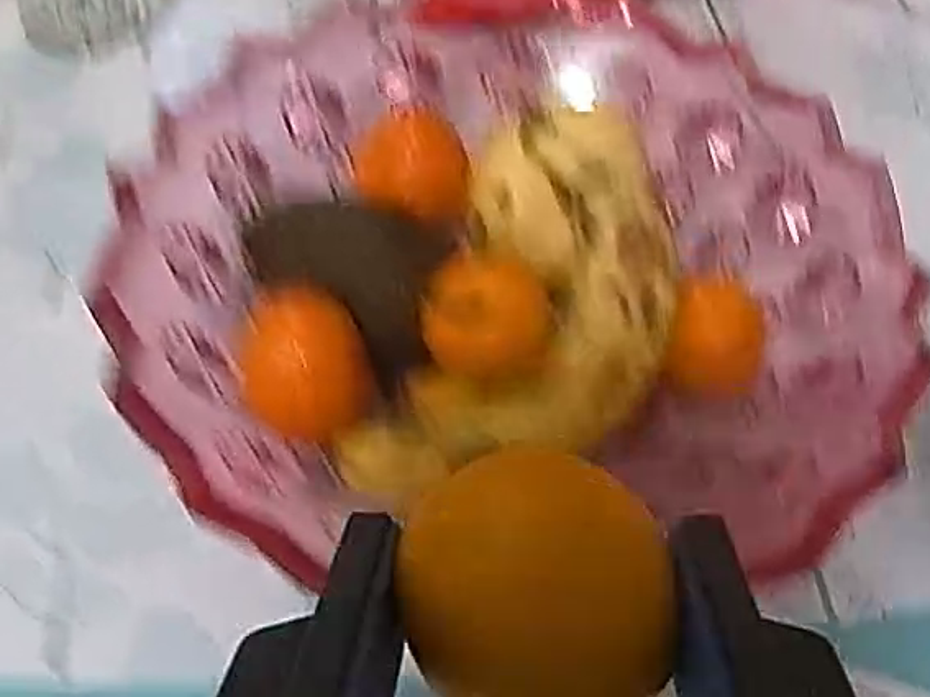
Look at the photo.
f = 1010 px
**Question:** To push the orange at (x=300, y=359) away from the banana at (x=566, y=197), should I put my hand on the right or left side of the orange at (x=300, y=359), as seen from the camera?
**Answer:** right

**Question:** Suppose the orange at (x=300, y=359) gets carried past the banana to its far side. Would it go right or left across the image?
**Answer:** right

